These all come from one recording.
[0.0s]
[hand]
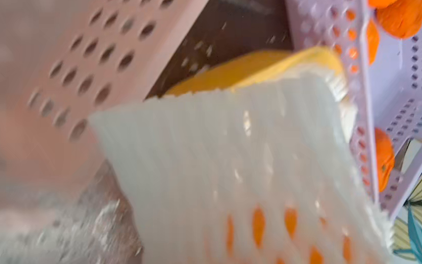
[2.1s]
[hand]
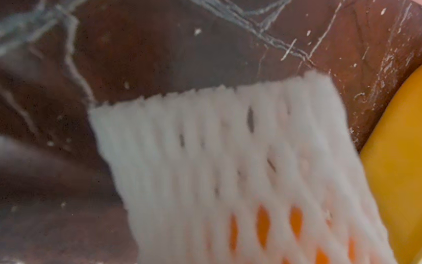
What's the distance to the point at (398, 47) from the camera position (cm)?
Around 17.1 centimetres.

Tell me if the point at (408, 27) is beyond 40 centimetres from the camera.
No.

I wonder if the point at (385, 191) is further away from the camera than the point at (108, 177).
Yes.

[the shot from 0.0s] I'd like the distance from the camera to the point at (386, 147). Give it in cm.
Roughly 34.9 centimetres from the viewpoint.

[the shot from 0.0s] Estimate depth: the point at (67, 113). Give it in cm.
It's about 14.7 centimetres away.

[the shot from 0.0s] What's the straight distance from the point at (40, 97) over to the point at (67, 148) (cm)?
Roughly 4.5 centimetres.

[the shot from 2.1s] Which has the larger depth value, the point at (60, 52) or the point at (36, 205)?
The point at (36, 205) is further.

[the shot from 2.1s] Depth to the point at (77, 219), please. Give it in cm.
Its depth is about 11.6 centimetres.

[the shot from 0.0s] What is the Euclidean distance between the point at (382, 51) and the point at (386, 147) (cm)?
Best guess: 14.8 centimetres.

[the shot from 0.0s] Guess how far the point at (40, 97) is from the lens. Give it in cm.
It's about 16.4 centimetres away.

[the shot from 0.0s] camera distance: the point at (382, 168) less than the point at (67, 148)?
No.

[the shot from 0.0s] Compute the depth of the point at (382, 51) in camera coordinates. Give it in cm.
Looks like 42.7 centimetres.

